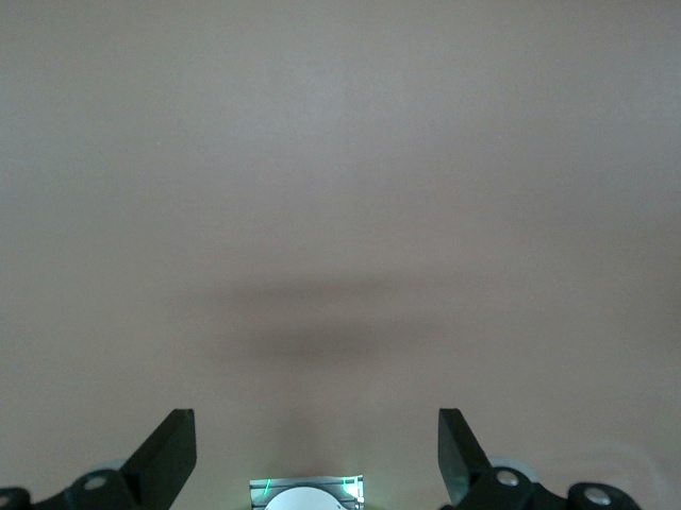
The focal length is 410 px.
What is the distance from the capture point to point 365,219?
0.62 metres

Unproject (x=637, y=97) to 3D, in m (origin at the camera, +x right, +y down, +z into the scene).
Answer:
(0.428, -0.237, 0.594)

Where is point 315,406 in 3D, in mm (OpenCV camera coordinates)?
(-46, 240, 673)

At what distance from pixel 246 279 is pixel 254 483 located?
14.11 inches

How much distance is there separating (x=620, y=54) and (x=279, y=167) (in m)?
0.51

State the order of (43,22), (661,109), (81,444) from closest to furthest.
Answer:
(43,22) → (661,109) → (81,444)

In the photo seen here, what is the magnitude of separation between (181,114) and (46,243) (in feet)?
0.93

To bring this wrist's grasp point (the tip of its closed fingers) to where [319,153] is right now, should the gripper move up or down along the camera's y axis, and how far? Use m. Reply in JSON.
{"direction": "up", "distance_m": 0.216}

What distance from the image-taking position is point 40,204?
1.956 ft

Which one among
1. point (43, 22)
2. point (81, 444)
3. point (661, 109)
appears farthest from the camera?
point (81, 444)

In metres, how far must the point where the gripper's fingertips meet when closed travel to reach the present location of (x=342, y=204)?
0.47

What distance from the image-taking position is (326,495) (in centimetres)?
69.6

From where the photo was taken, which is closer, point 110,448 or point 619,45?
point 619,45

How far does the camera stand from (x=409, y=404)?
0.68m

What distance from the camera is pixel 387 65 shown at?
0.57m

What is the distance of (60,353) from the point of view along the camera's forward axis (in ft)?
2.10

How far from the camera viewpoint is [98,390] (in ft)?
2.15

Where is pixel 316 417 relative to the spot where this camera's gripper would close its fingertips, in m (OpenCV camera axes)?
(-0.034, 0.197, 0.512)

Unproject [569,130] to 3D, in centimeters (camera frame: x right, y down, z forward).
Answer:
(33.2, -19.0, 60.0)

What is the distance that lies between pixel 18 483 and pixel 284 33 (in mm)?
829

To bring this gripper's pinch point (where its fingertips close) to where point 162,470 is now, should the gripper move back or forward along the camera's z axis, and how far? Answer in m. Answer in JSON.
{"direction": "back", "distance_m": 0.042}

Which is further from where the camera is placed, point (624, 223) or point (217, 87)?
point (624, 223)

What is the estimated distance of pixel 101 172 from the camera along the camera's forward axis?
0.59 metres

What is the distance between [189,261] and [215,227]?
0.216 feet

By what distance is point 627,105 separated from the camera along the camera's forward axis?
1.956 ft

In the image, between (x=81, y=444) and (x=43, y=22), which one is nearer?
(x=43, y=22)

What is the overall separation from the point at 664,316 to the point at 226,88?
0.77 meters
